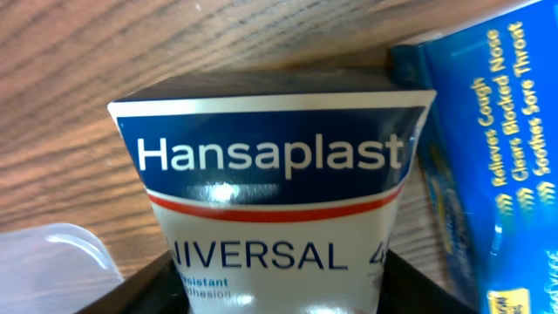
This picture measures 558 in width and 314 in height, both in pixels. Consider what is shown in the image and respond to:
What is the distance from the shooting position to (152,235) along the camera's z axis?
5.12 inches

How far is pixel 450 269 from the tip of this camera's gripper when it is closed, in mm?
74

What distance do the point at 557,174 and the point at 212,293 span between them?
0.300 ft

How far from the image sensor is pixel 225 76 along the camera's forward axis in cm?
9.3

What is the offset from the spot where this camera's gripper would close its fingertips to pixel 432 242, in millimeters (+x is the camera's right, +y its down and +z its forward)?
(64, 1, 21)

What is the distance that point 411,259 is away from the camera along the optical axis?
0.120 meters

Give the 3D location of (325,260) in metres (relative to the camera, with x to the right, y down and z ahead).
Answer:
(0.011, 0.024, 0.065)

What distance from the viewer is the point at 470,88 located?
0.224ft

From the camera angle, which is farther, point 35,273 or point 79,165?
point 35,273

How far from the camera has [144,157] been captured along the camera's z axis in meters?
0.061

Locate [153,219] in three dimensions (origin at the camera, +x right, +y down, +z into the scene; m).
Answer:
(-0.055, 0.028, 0.126)

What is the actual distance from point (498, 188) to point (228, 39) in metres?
0.092

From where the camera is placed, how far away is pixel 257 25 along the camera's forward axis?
0.312 ft

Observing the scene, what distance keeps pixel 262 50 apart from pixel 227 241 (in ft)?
0.214

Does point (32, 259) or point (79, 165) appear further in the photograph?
point (32, 259)

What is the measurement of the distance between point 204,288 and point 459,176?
0.073m

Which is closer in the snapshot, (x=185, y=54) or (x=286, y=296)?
(x=286, y=296)

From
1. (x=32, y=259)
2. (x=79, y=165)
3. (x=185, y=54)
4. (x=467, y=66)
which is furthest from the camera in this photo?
(x=32, y=259)

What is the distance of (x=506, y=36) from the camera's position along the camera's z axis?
0.064m

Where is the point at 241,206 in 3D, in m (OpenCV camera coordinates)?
(-0.008, 0.011, 0.062)

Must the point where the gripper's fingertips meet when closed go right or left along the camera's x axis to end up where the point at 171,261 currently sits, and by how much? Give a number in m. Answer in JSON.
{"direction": "left", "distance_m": 0.029}

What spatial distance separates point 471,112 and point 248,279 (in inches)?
2.69

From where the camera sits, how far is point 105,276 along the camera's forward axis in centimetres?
14.2

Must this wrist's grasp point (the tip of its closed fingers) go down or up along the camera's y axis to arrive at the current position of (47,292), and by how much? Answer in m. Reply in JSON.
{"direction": "down", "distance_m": 0.039}

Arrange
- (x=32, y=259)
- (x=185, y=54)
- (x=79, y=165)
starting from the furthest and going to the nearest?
(x=32, y=259) > (x=79, y=165) > (x=185, y=54)

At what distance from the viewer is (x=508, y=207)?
7.5 centimetres
